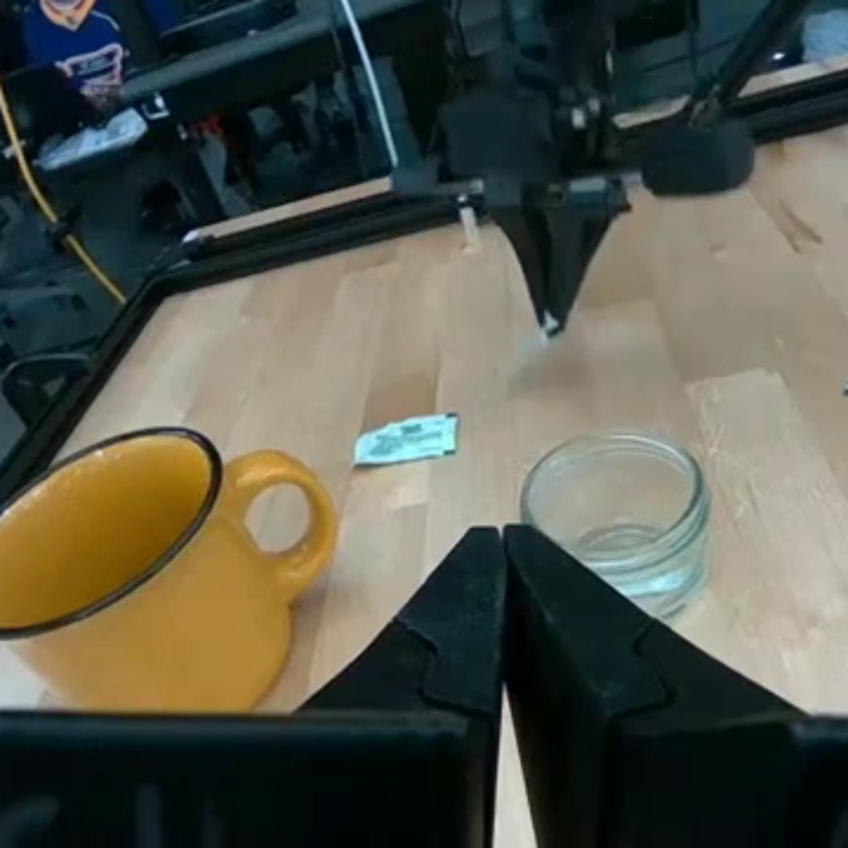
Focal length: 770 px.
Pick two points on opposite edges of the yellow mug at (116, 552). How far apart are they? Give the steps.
Real size ≈ 13.2 cm
Edges: (9, 505), (289, 628)
Size in the image = √((289 − 9)² + (628 − 505)²) = 306 px
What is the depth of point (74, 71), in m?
2.131
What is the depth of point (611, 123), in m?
0.378
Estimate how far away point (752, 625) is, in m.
0.295
